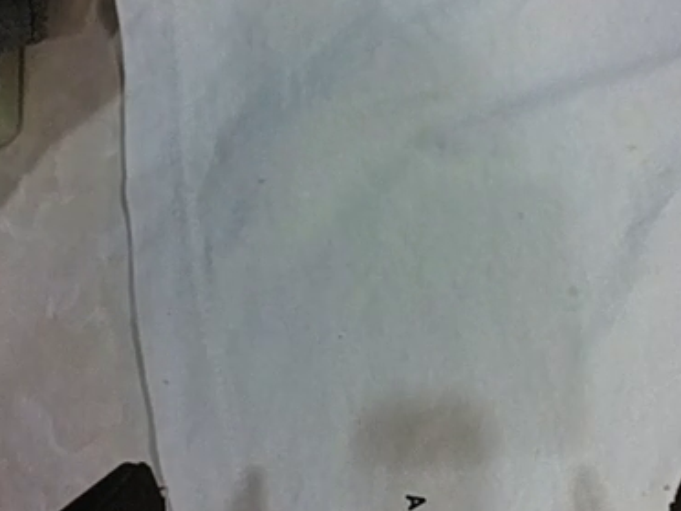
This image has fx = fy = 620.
Q1. Hey, which is nearer the camera, the spot at pixel column 579, row 449 or the spot at pixel column 253, row 15? Use a full sentence.
A1. Looking at the spot at pixel column 579, row 449 and the spot at pixel column 253, row 15, the camera sits closer to the spot at pixel column 579, row 449.

Q2. How far from the camera would you say the spot at pixel column 123, row 30 is? (in cm) Use a full sentence.
A2. The camera sees the spot at pixel column 123, row 30 at a depth of 21.4 cm.

Q3. Does the gap between the lens and the spot at pixel column 315, row 61 exceed 8 cm? (Y/N)
A3. Y

